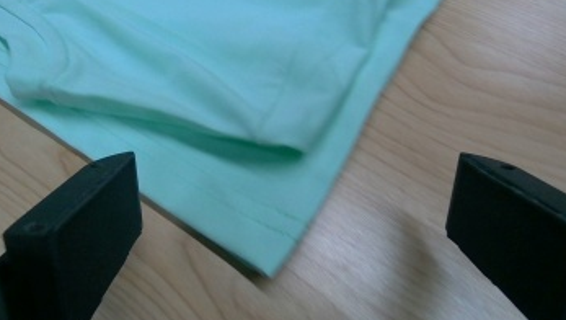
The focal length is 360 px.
Pick the nearer of the spot at (503, 72) and the spot at (145, 152). Answer in a sentence. Depth-wise, of the spot at (503, 72) and the spot at (145, 152), the nearer is the spot at (145, 152).
What's the distance between the spot at (511, 319) and the spot at (145, 152)? Answer in a sentence. The distance of the spot at (511, 319) from the spot at (145, 152) is about 12.3 cm.
closer to camera: the spot at (390, 128) or the spot at (511, 319)? Answer in a sentence. Between the spot at (390, 128) and the spot at (511, 319), the lens is nearest to the spot at (511, 319).
What is the depth value of the spot at (28, 142)? Answer in a sentence. The spot at (28, 142) has a depth from the camera of 12.5 cm.
how far apart the spot at (152, 232) and the spot at (28, 142)
Answer in a sentence. As the crow flies, the spot at (152, 232) to the spot at (28, 142) is 6.2 cm.
How far from the camera would you say the spot at (77, 97) is? Answer in a sentence. The spot at (77, 97) has a depth from the camera of 11.9 cm.
